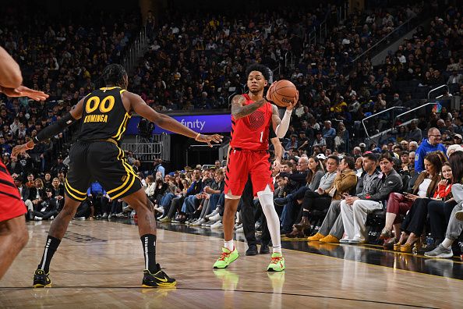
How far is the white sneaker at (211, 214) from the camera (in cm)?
1200.8
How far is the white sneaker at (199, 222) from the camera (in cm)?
1223.4
